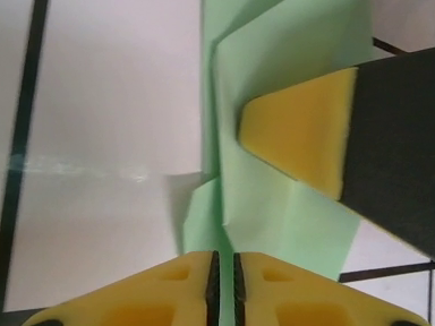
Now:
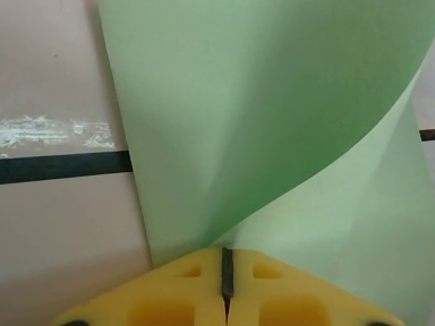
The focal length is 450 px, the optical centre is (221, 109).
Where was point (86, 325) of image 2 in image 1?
on the gripper
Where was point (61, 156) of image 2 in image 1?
out of view
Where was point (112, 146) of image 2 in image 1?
out of view
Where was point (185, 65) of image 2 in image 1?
out of view
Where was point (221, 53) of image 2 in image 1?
out of view
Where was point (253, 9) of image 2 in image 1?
out of view
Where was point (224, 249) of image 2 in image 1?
on the gripper
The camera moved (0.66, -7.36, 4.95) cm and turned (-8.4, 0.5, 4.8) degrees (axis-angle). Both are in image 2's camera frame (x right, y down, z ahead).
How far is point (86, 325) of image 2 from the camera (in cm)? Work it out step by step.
In image 1: it moves with the camera, so can't triangulate
Depth ≈ 6.4 cm
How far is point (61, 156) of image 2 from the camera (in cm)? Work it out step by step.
In image 1: out of view, so can't triangulate
Depth ≈ 7.6 cm
